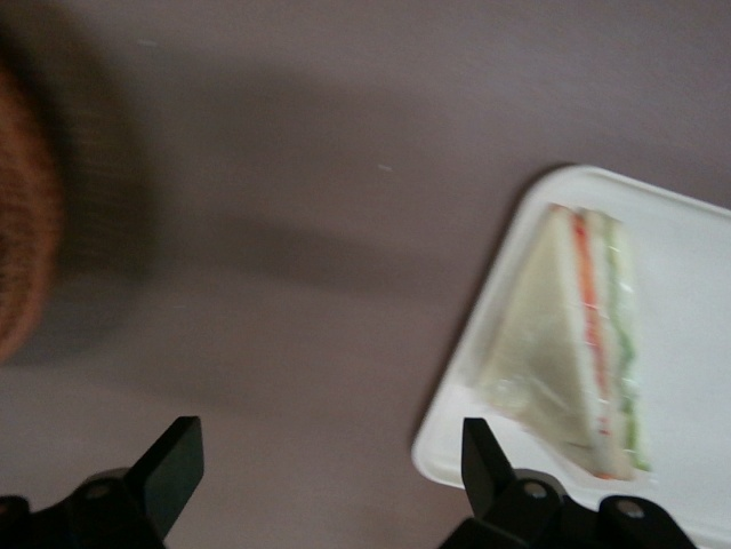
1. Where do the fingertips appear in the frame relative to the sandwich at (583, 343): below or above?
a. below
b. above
a. below
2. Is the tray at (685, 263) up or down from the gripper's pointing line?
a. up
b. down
a. up
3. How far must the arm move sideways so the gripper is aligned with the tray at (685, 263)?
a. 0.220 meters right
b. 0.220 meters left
a. 0.220 meters right
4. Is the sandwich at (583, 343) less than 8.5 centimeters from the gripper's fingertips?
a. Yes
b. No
b. No
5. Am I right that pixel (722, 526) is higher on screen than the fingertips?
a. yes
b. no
b. no
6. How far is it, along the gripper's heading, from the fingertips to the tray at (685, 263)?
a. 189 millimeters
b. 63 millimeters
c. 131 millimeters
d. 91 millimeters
c. 131 millimeters
